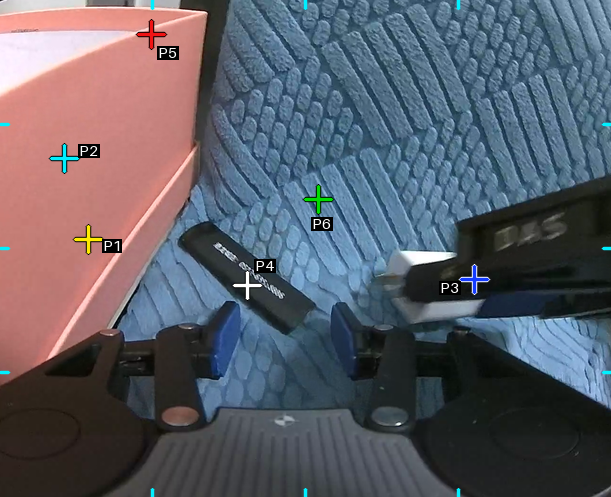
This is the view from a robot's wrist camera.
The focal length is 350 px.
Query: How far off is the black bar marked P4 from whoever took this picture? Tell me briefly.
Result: Close to 182 millimeters.
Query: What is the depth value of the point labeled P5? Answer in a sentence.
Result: The point labeled P5 sits about 117 millimeters away.
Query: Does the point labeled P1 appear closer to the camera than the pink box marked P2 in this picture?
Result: No.
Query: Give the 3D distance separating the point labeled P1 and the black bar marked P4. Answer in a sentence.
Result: The distance is about 85 millimeters.
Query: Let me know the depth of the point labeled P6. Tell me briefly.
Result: 205 millimeters or so.
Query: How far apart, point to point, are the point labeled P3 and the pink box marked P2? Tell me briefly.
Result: Roughly 134 millimeters.
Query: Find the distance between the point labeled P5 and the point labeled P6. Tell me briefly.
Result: Looks like 127 millimeters.
